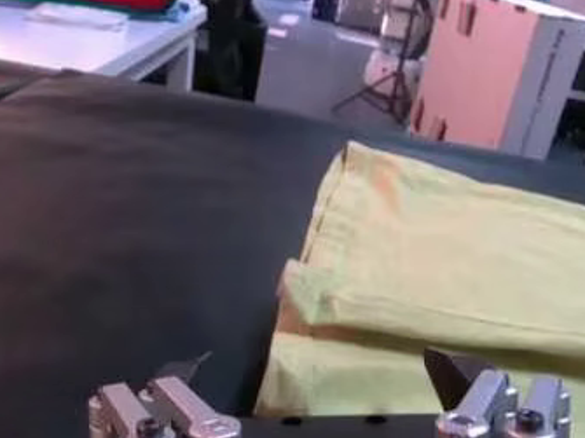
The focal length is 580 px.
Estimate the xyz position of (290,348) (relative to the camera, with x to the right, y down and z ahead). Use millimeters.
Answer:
(-1, 59, 262)

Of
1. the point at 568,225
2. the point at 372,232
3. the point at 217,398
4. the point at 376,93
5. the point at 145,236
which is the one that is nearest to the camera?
the point at 217,398

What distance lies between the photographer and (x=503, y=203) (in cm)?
45.1

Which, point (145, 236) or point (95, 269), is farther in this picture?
point (145, 236)

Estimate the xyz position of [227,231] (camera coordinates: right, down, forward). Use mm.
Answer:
(-40, 8, 353)

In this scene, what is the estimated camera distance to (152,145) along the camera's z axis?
17.66 inches

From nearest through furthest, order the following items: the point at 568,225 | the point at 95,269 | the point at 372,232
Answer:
the point at 95,269, the point at 372,232, the point at 568,225

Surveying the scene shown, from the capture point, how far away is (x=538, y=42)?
3.613 feet

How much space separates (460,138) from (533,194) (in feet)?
3.23

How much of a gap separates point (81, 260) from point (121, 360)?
79 mm

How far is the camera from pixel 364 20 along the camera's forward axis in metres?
6.18

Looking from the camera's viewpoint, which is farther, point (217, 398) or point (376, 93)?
point (376, 93)

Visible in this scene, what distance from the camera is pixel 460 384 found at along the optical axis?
20.5cm

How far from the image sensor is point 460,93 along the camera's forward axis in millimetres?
1449

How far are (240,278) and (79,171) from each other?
0.506 ft

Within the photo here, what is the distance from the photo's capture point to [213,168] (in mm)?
431

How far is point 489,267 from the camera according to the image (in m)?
0.36

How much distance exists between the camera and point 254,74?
1.95 metres

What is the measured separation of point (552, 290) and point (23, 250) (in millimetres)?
306

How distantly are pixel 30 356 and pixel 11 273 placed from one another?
6.3cm

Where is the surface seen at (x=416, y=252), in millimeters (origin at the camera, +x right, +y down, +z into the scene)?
(80, 21, 368)

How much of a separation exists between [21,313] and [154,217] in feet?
0.37

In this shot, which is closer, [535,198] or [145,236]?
[145,236]
